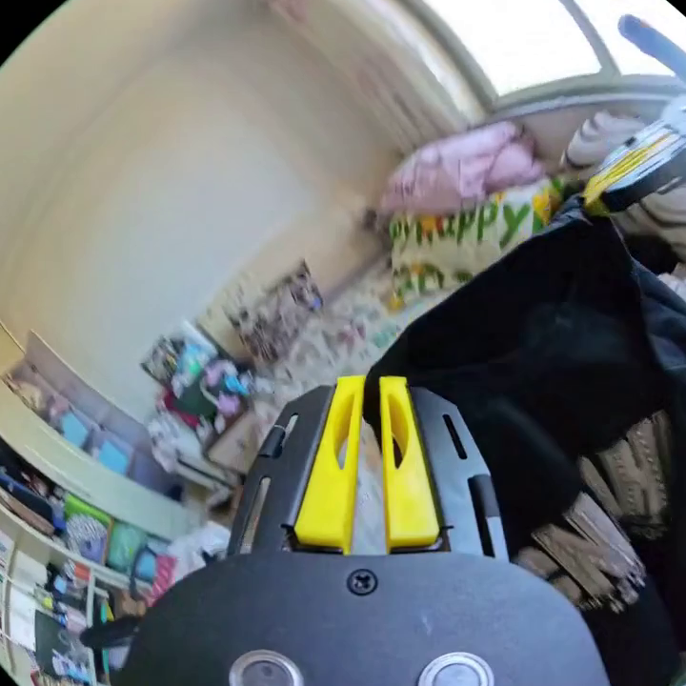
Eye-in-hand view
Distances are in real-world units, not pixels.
The spot at pixel column 469, row 151 lies at a distance from the spot at pixel column 500, row 216 of about 45 cm.
The spot at pixel column 302, row 206 lies at a distance from the spot at pixel column 135, row 285 of about 166 cm.
The spot at pixel column 176, row 283 lies at a distance from the spot at pixel column 377, row 191 of about 196 cm.
Along the camera's viewing axis, the spot at pixel column 377, row 191 is 225 cm out.
The spot at pixel column 469, row 151 appears at a camera distance of 114 cm.
